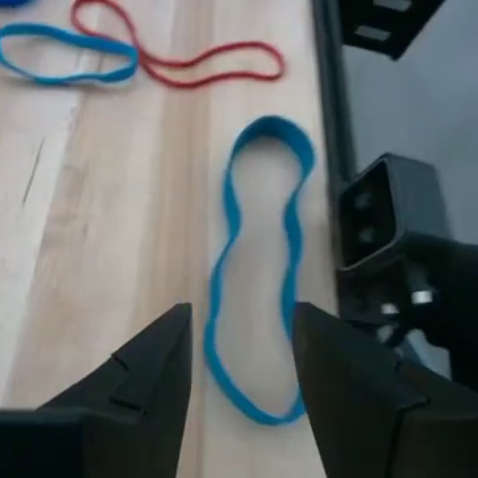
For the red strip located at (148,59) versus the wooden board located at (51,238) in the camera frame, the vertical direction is up.
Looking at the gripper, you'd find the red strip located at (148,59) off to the left in this shot.
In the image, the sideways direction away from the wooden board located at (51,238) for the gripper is right.
